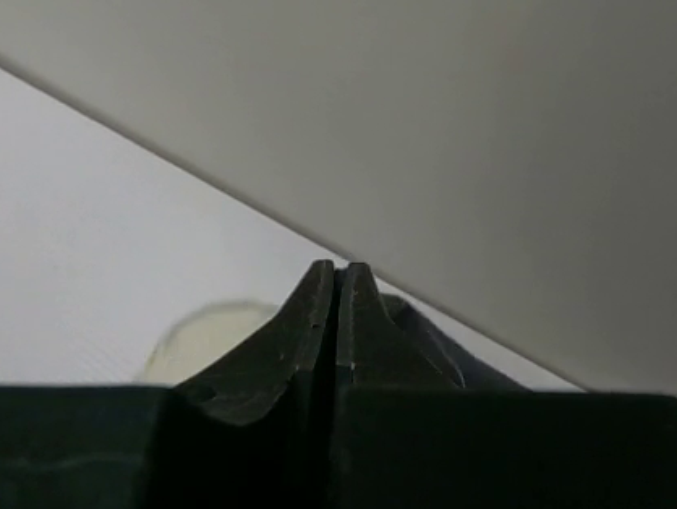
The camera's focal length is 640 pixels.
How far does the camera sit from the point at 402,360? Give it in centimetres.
around 9.0 cm
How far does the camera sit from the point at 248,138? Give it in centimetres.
around 39.3 cm
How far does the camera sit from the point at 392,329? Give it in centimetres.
around 10.3 cm
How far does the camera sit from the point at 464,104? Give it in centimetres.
around 27.5 cm
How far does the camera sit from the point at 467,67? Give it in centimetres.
around 25.8 cm
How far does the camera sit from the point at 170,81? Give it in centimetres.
around 39.5 cm
